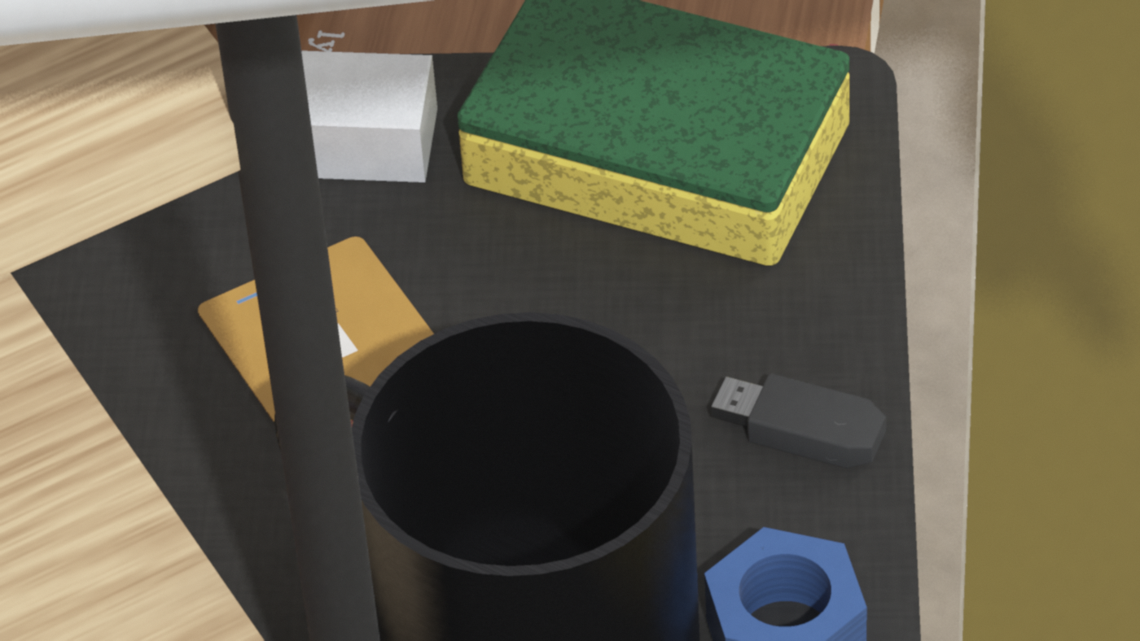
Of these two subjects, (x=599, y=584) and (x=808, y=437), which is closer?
(x=599, y=584)

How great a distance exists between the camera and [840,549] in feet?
3.714

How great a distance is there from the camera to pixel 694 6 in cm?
130.2

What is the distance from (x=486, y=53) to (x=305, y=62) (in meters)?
0.063

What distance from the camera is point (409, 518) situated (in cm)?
113.0

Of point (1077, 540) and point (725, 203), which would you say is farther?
point (1077, 540)

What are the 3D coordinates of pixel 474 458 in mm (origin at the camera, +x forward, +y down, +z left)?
(1133, 37, 26)

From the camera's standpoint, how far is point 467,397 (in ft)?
3.656

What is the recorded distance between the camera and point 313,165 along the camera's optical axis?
0.919 meters

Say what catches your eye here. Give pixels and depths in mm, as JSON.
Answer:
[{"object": "nut", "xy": [785, 578], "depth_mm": 1140}]

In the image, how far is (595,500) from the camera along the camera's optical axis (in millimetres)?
1146

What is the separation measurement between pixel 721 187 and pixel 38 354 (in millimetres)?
200

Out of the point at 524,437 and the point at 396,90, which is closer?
the point at 524,437

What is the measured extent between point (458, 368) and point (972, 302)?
736 mm

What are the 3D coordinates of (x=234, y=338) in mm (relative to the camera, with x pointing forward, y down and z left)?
(1219, 5, 96)

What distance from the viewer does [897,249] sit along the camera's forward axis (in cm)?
123.1

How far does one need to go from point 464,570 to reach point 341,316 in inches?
7.63

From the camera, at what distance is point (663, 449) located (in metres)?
1.102
